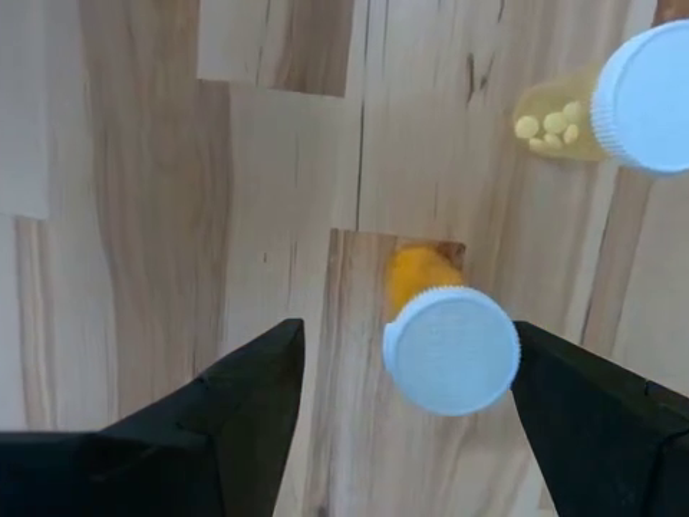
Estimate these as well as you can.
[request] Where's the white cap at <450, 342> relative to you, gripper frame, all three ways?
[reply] The hand-frame displacement from the fingertips to the white cap at <450, 342> is 5 mm right, 11 mm up and 18 mm back.
